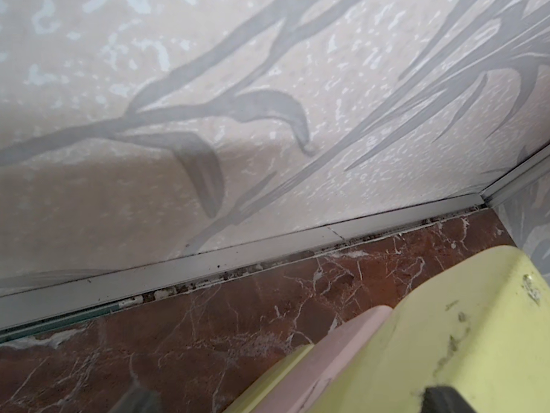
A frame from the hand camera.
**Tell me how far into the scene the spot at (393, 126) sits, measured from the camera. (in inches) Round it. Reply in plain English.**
The depth is 14 inches.

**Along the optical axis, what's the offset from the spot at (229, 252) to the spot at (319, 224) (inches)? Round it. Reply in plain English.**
I'd say 3 inches.

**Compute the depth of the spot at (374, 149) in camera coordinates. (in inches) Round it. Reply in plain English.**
Maybe 15 inches.

